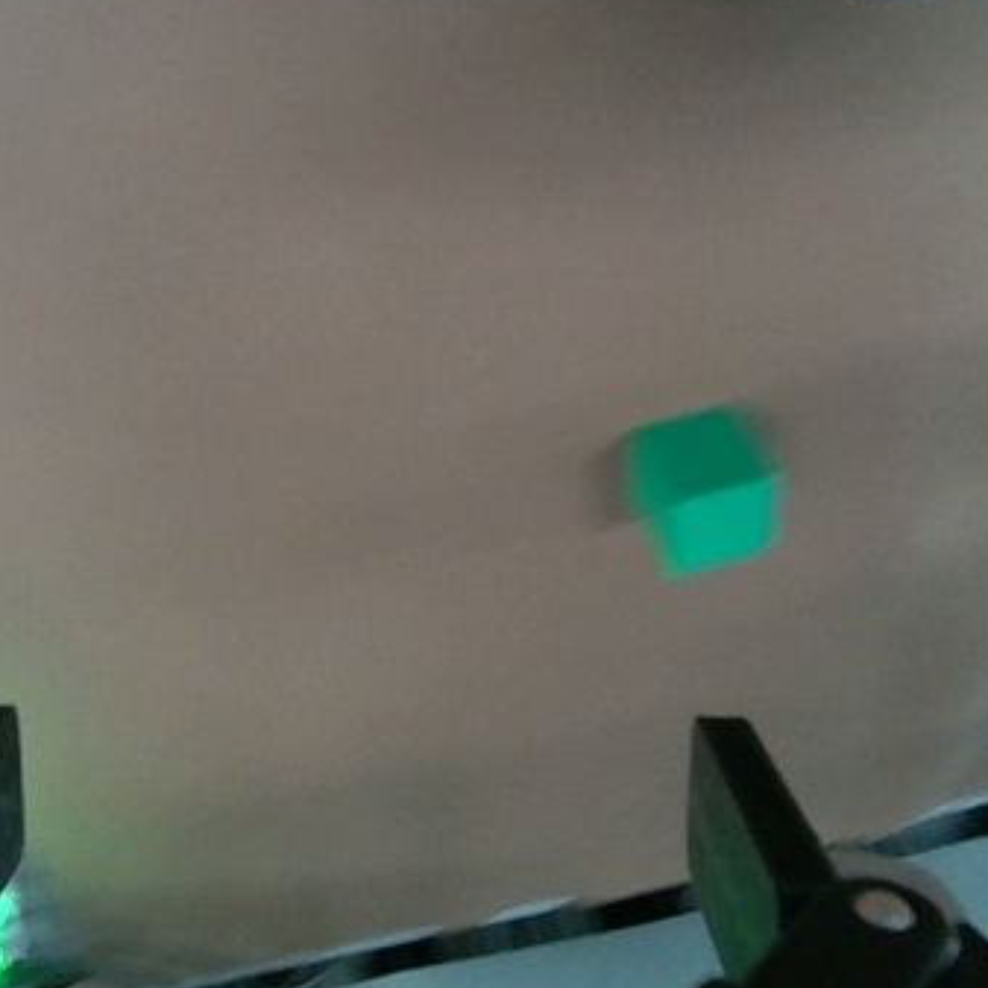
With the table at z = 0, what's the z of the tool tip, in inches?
I'd estimate 10.8 in.
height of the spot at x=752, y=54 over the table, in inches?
Its height is 0.0 in.
